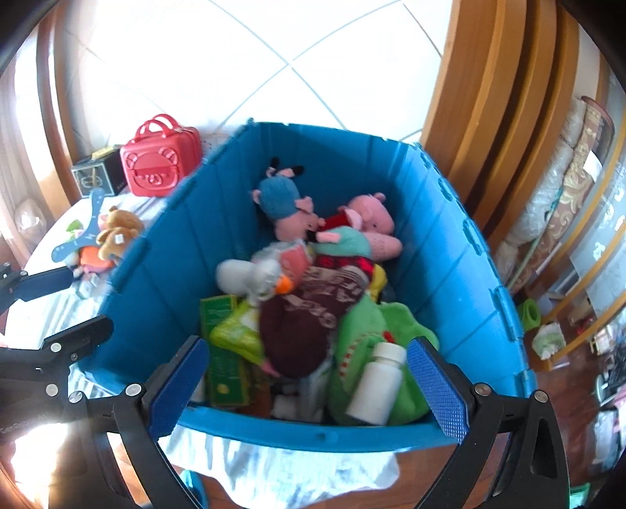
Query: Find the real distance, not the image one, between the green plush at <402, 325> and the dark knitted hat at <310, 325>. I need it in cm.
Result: approx. 15.8 cm
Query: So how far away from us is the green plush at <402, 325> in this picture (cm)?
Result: approx. 32.8 cm
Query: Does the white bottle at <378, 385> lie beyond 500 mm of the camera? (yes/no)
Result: no
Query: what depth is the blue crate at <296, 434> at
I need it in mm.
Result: approx. 120 mm
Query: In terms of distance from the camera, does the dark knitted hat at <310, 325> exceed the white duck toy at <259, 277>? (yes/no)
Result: no
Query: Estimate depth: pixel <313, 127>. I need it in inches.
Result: approx. 18.3 in
